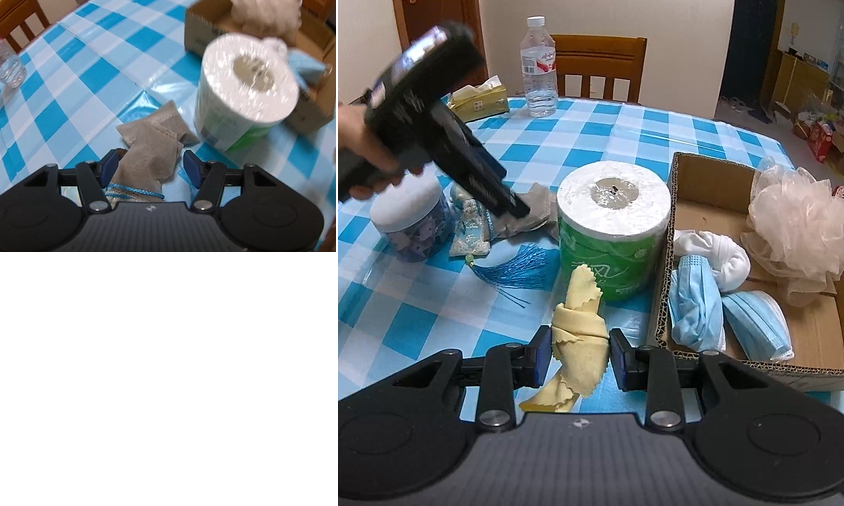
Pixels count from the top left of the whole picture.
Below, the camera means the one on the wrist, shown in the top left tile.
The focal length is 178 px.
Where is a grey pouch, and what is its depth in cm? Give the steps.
Position in the image: (153, 149)
Edges: (129, 122), (161, 188)
Size in pixels = √((161 - 129)² + (188 - 122)²) = 73 px
Physical size ≈ 8.4 cm
Distance = focal length × physical size / size in pixels = 178 × 8.4 / 73 = 20.5 cm
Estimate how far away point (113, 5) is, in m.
0.379
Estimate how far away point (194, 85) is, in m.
0.249
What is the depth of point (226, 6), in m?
0.282
